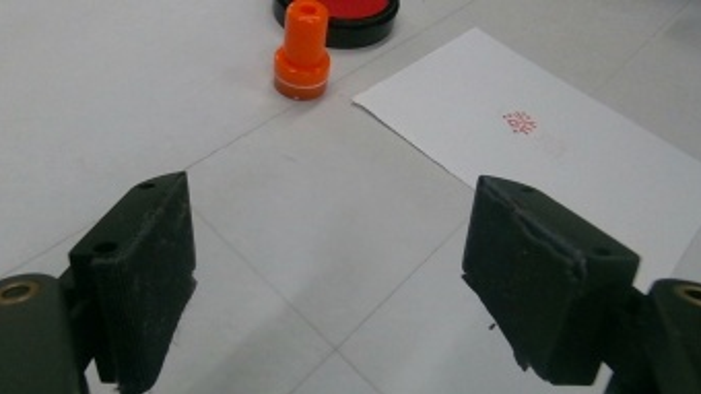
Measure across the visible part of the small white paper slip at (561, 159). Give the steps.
Real span ≈ 14.8 cm
Opposite edges: (408, 66), (692, 239)
Span in the image = √((692 - 408)² + (239 - 66)²) = 333 px
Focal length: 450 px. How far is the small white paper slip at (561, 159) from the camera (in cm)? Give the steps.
Depth = focal length × real span / span in the image = 450 × 14.8 / 333 = 20.0 cm
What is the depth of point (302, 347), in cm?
14.3
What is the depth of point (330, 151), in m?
0.191
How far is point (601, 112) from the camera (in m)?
0.227
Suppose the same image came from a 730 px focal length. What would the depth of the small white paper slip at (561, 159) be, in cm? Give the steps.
Depth = focal length × real span / span in the image = 730 × 14.8 / 333 = 32.4 cm
